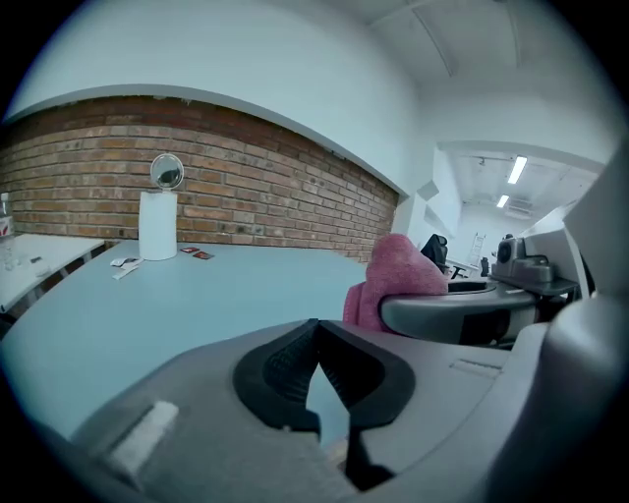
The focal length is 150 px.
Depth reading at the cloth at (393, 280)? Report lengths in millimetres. Roughly 99 millimeters
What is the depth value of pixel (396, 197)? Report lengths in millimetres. Roughly 1519 millimeters
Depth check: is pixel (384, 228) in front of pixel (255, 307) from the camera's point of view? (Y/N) N
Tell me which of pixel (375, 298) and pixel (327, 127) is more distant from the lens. Pixel (327, 127)
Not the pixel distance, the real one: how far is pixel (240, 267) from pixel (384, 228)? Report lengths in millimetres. Roughly 1448 millimeters
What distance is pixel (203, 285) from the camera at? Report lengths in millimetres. Roughly 318 millimeters
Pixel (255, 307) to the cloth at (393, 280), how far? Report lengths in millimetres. Roughly 300 millimeters
